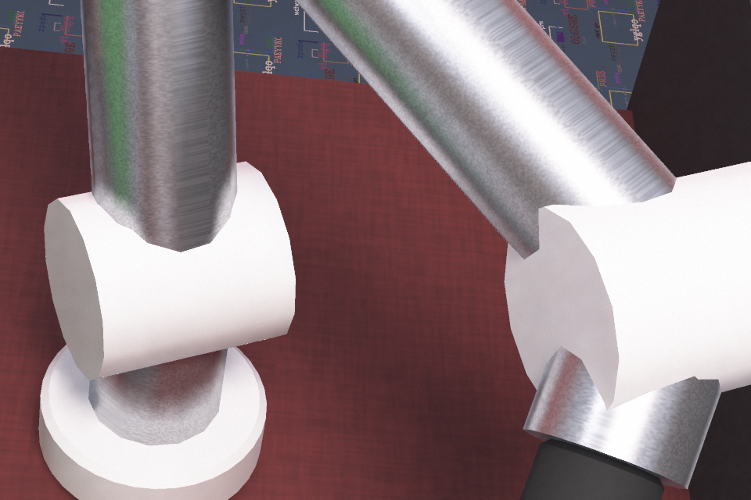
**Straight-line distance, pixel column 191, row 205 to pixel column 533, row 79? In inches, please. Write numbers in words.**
Eight inches

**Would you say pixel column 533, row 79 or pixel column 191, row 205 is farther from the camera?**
Pixel column 191, row 205

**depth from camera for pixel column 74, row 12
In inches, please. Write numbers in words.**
One hundred seven inches

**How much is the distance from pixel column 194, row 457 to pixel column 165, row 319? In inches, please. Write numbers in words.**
Four inches

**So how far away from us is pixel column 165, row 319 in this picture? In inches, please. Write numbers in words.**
Thirty-eight inches

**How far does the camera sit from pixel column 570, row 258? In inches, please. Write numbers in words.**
Thirty-one inches

